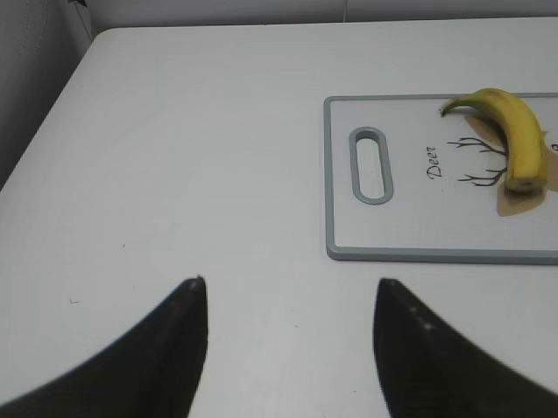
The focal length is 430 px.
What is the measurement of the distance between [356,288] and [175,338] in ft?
0.979

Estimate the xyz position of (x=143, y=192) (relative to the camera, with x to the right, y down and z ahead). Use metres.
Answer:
(-0.145, -0.017, 0.461)

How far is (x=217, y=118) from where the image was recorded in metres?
0.530

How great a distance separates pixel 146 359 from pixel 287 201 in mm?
363

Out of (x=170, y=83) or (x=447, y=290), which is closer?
(x=447, y=290)

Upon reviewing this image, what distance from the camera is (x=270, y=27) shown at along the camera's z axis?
26.04 inches

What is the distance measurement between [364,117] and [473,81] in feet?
0.514

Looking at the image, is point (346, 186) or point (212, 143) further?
point (212, 143)

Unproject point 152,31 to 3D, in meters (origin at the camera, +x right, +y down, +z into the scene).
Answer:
(-0.199, -0.280, 0.677)

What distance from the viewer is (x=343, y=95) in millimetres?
541

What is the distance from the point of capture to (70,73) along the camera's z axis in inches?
27.25

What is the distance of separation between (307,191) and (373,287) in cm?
12.4

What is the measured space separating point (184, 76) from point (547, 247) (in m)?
0.476

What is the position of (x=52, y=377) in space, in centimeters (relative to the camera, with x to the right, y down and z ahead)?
(-17.7, 13.2, 34.4)

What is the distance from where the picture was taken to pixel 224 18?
687 mm

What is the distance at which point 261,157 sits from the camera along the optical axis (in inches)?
18.96

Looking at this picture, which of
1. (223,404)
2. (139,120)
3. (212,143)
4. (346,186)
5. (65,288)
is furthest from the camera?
(139,120)

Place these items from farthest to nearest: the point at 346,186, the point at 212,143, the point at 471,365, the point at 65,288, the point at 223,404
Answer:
the point at 212,143
the point at 346,186
the point at 65,288
the point at 223,404
the point at 471,365

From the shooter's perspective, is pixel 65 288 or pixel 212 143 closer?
pixel 65 288

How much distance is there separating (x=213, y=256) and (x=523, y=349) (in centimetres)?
26.5

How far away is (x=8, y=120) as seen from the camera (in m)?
0.555

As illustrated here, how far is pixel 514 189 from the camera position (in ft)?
1.353

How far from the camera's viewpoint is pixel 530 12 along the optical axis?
637 mm
